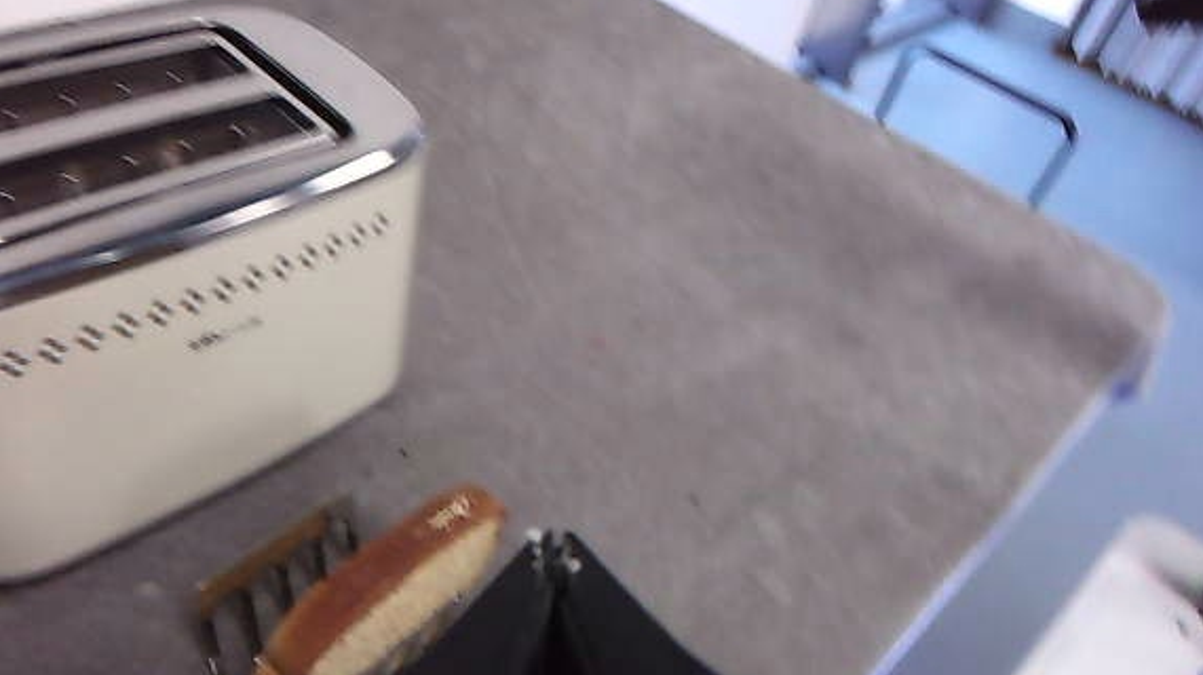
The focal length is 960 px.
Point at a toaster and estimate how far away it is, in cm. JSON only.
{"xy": [125, 268], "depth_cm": 34.8}
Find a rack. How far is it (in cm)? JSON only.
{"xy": [264, 581], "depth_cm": 46.1}
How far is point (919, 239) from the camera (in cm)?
78.6
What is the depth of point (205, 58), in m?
0.464
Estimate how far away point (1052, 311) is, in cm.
74.2
